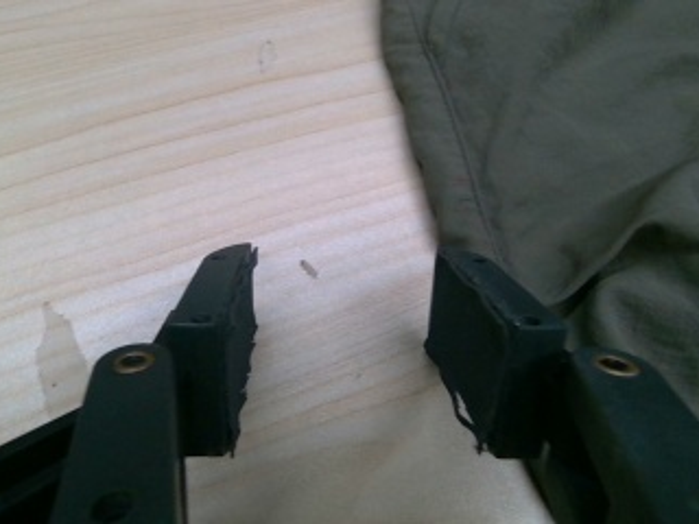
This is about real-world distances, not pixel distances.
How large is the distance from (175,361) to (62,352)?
0.051m

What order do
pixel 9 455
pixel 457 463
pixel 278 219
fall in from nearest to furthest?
pixel 9 455 → pixel 457 463 → pixel 278 219

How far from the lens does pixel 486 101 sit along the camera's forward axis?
0.521ft

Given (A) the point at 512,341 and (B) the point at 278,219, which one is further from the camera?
(B) the point at 278,219

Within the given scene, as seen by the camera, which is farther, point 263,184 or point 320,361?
point 263,184

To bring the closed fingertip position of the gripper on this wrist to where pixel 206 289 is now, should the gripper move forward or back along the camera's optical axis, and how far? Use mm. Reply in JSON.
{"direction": "back", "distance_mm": 34}

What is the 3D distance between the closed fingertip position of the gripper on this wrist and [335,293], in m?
0.005

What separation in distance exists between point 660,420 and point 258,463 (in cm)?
7.1

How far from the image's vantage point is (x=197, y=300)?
77 mm

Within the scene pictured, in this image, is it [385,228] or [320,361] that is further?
[385,228]

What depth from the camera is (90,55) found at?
0.149m

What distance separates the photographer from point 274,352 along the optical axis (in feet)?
0.358

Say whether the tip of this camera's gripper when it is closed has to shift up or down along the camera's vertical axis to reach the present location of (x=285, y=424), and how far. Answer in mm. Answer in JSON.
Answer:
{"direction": "down", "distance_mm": 28}

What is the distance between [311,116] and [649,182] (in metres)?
0.103

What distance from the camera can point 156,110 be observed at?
0.141 m

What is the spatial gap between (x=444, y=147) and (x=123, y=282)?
96 millimetres

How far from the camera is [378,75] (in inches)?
6.27

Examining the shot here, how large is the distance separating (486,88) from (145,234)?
0.118 m

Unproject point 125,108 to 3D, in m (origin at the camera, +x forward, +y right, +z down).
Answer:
(0.140, -0.069, -0.048)

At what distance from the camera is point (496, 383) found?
0.077 m

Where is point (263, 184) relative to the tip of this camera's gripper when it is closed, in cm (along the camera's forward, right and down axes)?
(1.8, -2.3, -2.9)

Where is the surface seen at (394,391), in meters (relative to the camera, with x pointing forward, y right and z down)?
(0.108, 0.010, 0.029)

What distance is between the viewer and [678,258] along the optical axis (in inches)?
5.10

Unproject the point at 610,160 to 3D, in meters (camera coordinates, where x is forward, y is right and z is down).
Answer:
(0.155, 0.081, -0.032)

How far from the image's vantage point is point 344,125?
0.480 ft

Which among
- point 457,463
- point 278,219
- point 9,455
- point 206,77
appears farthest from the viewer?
point 206,77
